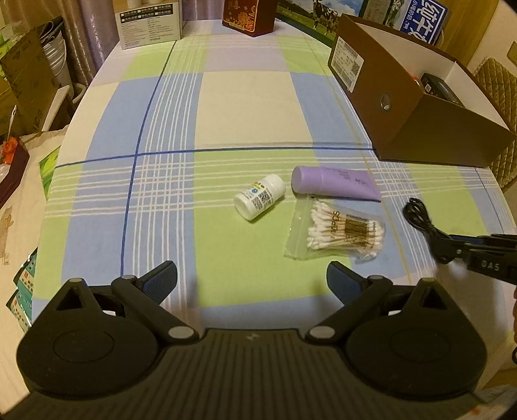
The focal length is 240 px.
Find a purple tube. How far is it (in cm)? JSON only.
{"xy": [332, 185], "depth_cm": 24.3}
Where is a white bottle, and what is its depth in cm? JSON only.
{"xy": [260, 200], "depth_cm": 22.0}
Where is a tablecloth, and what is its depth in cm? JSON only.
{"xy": [252, 107], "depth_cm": 31.5}
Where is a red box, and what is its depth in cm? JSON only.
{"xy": [248, 16], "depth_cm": 39.4}
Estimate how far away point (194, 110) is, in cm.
30.4
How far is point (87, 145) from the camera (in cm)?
26.3
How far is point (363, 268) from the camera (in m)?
0.22
